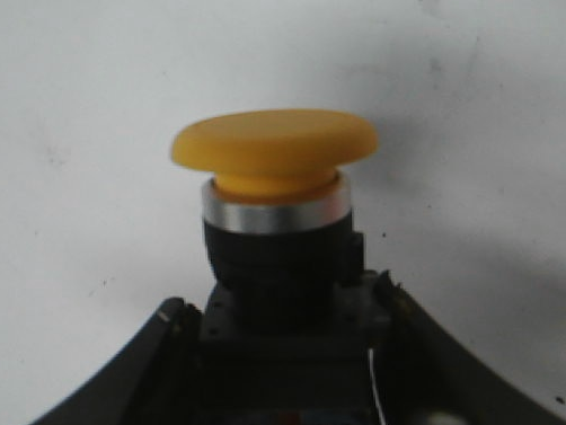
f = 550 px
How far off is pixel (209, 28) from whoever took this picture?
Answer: 175mm
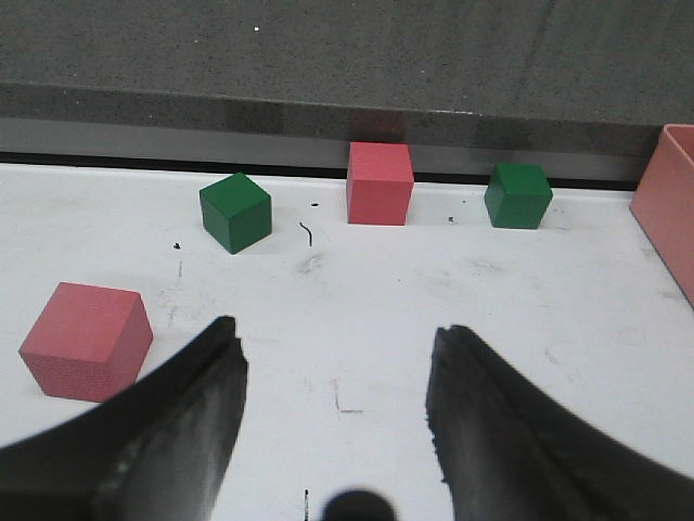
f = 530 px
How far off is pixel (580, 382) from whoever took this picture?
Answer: 440mm
